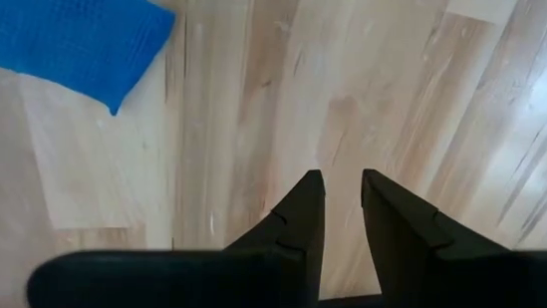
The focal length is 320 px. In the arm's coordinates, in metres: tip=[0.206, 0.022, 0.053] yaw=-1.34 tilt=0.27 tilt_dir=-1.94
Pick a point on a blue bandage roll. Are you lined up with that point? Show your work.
Blue bandage roll: pixel (81, 32)
Spot straight below the gripper: (305, 111)
Error right in the image ≈ -0.086 m
Error up in the image ≈ 0.044 m
Image right, in the arm's axes = (cos(yaw), sin(yaw)) = (cos(-1.34), sin(-1.34)) = (0.229, -0.973)
Image up, in the arm's axes = (-sin(yaw), cos(yaw)) = (0.973, 0.229)
Move = error right × image right + error up × image up = -0.086 × (0.229, -0.973) + 0.044 × (0.973, 0.229) = (0.023, 0.094) m
New position = tip + move = (0.206, 0.022) + (0.023, 0.094) = (0.229, 0.116) m
Distance to move = √(0.023² + 0.094²) = 0.097 m
Lined up (within 0.02 m)? 0.097 ≥ 0.02, so no
